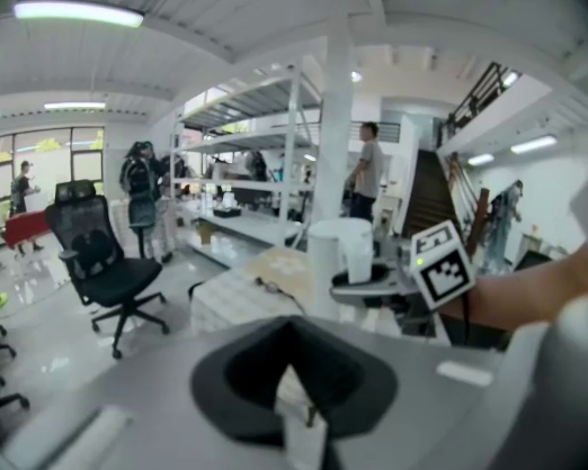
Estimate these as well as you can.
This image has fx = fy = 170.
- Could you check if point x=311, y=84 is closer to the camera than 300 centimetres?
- yes
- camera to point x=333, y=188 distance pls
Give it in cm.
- 148.2 centimetres
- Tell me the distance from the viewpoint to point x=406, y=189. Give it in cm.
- 274.5 centimetres
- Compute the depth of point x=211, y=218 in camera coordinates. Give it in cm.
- 170.5 centimetres
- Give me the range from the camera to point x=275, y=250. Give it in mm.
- 1010 millimetres
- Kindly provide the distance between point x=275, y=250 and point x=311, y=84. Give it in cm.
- 137.3 centimetres
